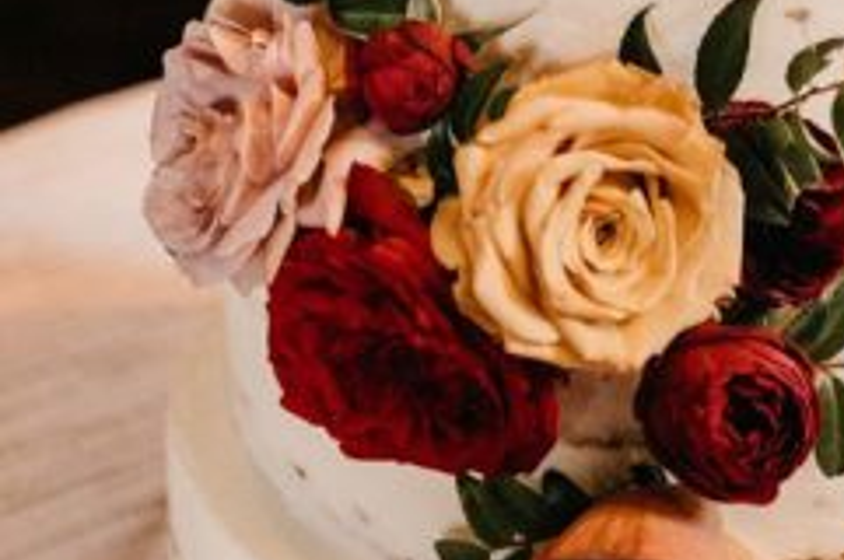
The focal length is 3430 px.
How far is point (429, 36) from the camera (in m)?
0.862
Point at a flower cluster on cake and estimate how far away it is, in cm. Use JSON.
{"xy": [537, 225], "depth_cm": 81.3}
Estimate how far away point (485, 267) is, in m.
0.817
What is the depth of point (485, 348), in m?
0.829
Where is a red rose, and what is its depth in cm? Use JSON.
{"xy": [400, 348], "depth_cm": 82.7}
